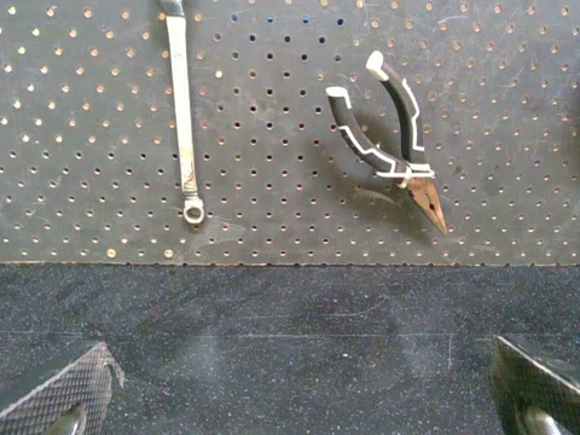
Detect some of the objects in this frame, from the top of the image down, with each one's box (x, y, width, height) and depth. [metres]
- metal wrench: [161, 0, 44, 225]; 0.274 m
- black-handled pliers: [326, 51, 121, 183]; 0.306 m

